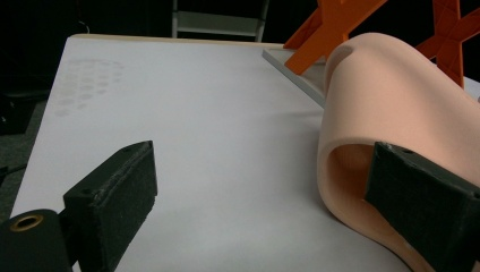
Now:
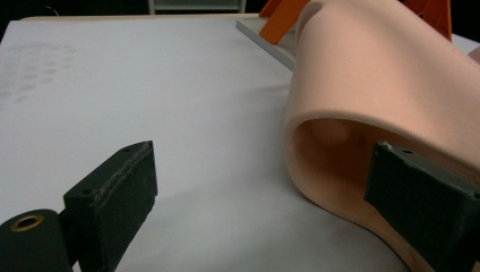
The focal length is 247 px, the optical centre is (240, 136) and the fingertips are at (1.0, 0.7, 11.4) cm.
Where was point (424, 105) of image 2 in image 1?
[440, 140]
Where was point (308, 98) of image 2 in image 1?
[344, 125]
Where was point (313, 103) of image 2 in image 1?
[346, 130]
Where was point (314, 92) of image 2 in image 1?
[349, 121]
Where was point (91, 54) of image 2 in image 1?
[136, 71]
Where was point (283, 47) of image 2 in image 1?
[307, 77]
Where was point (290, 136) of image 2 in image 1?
[326, 158]
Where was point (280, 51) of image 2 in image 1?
[303, 81]
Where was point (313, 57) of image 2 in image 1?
[344, 91]
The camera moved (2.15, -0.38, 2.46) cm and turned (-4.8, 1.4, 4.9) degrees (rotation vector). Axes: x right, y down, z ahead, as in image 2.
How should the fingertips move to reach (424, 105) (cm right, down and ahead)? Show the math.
Match in image 1: (440, 140)
Lens distortion: small
Corrected for the turn = (440, 140) rotated by (4.8, -1.4, -4.9) degrees = (430, 103)
Disparity in x = 430 - 424 = 6 px, too small to triangulate
Depth by eye ≈ 12.3 cm
Right of the camera = (x - centre x) × depth / focal length = (424 - 240) × 12.3 / 247 = 9.2 cm
Down from the camera = (y - centre y) × depth / focal length = (105 - 136) × 12.3 / 247 = -1.5 cm
From the fingertips = (right, down, depth) - fingertips = (9.2, -1.5, 12.3) - (1.0, 0.7, 11.4) = (8.2, -2.2, 0.9) cm
Between the fingers? no
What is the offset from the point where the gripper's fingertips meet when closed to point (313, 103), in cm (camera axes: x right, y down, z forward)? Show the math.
Match in image 1: (346, 130)
Lens distortion: small
Corrected for the turn = (346, 130) rotated by (4.8, -1.4, -4.9) degrees = (338, 101)
Disparity in x = 338 - 313 = 25 px
Pixels from centre = 338 - 240 = 98 px
Depth = (focal length × move right - pixels from centre × move ahead) / disparity = (247 × 2.15 - 98 × 2.46) / 25 = (531.05 - 241.08) / 25 = 289.97 / 25 = 11.6 cm
Right of the camera = (x - centre x) × depth / focal length = (313 - 240) × 11.6 / 247 = 3.4 cm
Down from the camera = (y - centre y) × depth / focal length = (103 - 136) × 11.6 / 247 = -1.5 cm
From the fingertips = (right, down, depth) - fingertips = (3.4, -1.5, 11.6) - (1.0, 0.7, 11.4) = (2.4, -2.2, 0.2) cm
Between the fingers? no
